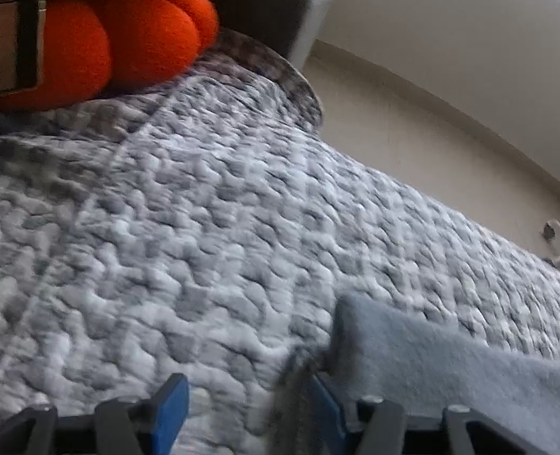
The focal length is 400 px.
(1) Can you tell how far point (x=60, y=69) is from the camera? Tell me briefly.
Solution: Estimated at 0.30 m.
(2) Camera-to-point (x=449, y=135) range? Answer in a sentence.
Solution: The camera is 1.88 m from point (x=449, y=135).
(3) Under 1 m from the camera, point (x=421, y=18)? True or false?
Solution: False
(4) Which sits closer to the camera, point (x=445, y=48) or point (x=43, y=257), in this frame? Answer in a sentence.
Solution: The closer one is point (x=43, y=257).
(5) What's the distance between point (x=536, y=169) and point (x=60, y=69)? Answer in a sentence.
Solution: I'd say 2.42 m.
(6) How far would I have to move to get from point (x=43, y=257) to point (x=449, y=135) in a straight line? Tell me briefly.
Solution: Roughly 2.01 m in a straight line.
